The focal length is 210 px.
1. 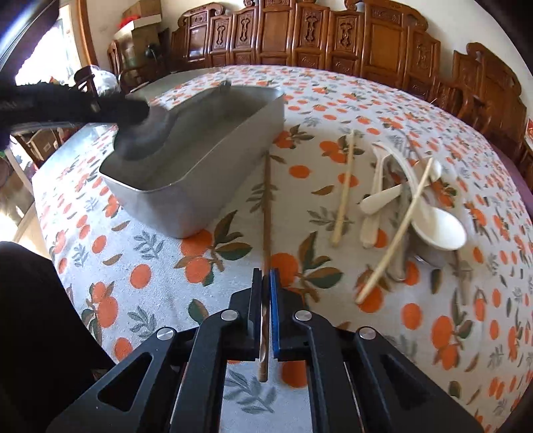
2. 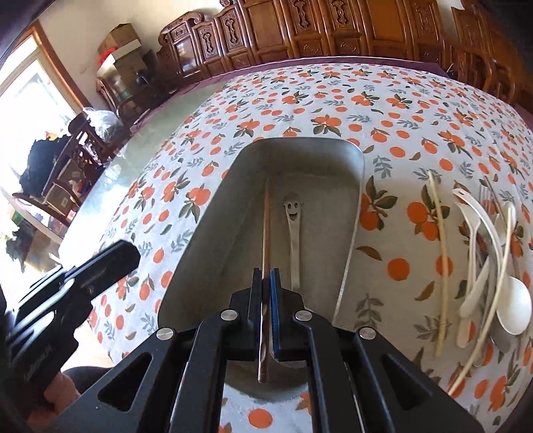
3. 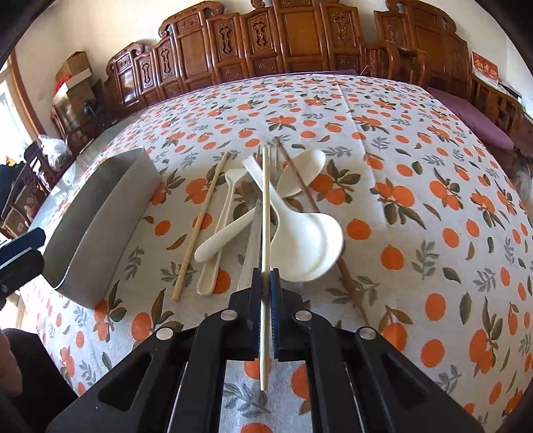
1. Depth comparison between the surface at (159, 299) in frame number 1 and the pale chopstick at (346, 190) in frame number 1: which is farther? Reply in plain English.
I'd go with the pale chopstick at (346, 190) in frame number 1.
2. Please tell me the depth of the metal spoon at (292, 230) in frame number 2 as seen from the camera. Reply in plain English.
The metal spoon at (292, 230) in frame number 2 sits about 19.4 centimetres away.
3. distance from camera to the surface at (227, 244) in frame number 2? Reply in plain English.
The surface at (227, 244) in frame number 2 sits about 20.5 centimetres away.
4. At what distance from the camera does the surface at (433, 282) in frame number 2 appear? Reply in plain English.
About 12.6 centimetres.
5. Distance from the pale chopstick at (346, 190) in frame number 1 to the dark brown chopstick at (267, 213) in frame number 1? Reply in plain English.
Somewhere around 7.7 centimetres.
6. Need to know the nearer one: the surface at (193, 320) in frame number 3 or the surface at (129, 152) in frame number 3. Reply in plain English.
Going with the surface at (193, 320) in frame number 3.
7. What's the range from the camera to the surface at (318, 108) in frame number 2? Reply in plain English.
About 30.3 centimetres.
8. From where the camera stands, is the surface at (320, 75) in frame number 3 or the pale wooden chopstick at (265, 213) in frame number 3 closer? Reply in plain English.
The pale wooden chopstick at (265, 213) in frame number 3 sits closer.
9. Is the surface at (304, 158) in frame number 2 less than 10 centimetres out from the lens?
No.
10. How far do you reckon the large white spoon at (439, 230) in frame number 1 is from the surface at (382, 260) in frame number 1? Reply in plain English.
roughly 7.4 centimetres
